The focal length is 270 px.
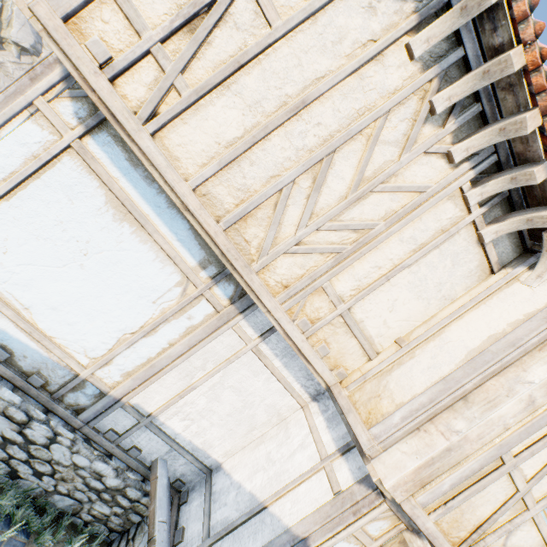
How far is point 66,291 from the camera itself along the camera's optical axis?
3.08 metres

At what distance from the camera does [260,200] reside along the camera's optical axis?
8.37 feet

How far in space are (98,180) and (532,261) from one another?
15.7ft

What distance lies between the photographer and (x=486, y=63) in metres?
2.33

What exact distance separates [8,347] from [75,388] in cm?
86

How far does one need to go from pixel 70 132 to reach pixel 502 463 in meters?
5.11

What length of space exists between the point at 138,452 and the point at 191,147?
4.05m

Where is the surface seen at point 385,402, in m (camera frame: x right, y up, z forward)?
(1.15, -1.34, 2.82)

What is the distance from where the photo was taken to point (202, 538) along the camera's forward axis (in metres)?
3.41

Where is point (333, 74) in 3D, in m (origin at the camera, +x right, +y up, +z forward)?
(0.52, 1.71, 2.35)

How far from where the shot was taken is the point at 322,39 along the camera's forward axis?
7.54 ft

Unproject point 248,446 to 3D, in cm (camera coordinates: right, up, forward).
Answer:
(-38, -264, 417)

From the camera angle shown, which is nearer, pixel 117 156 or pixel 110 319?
pixel 117 156

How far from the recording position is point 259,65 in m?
2.27

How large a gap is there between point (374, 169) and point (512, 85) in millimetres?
1282

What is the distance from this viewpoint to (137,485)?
385cm

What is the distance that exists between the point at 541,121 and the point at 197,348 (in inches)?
163

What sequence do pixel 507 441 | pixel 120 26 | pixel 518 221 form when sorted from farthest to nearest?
pixel 518 221, pixel 507 441, pixel 120 26

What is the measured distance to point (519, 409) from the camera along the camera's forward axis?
2.34m

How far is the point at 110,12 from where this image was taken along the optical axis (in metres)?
2.01

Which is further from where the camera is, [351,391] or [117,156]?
[351,391]

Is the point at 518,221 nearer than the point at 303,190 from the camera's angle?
No

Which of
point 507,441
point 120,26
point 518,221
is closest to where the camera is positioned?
point 120,26
